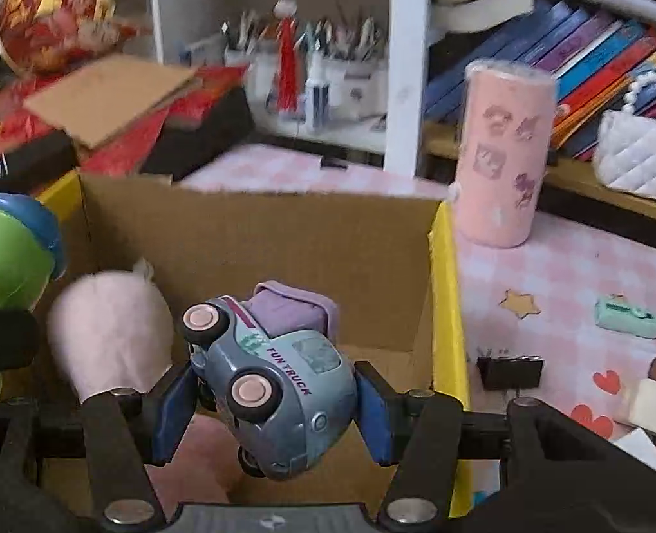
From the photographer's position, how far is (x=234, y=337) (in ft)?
0.414

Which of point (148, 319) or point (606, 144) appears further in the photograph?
point (606, 144)

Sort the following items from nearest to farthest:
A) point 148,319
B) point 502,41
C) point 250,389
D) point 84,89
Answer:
point 250,389 → point 148,319 → point 502,41 → point 84,89

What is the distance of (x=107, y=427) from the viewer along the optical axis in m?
0.076

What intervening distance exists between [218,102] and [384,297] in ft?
1.351

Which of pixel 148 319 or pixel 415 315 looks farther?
pixel 415 315

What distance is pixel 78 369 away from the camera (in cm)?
23.1

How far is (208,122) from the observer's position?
57.6cm

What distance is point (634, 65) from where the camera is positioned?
460 mm

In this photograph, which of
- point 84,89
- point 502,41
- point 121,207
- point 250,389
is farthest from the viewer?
point 84,89

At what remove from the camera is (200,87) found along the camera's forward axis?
0.610m

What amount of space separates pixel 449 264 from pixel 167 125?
1.467ft

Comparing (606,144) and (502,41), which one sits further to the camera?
(502,41)

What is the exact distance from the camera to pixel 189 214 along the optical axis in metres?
0.294

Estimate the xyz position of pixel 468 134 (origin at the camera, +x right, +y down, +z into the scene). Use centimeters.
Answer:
(13.1, -11.9, 41.7)

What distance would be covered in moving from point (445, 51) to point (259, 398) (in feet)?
1.868

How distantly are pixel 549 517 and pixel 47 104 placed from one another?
76.8 centimetres

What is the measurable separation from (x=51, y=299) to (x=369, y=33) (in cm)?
64.3

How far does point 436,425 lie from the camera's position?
0.085 m

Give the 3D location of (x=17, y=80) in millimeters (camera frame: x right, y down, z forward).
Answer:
(-602, -372, 752)

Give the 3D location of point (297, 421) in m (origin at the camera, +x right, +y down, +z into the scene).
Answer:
(-0.007, 0.037, 0.110)

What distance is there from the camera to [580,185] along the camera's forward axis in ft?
1.645

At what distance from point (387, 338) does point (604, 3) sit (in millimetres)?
450
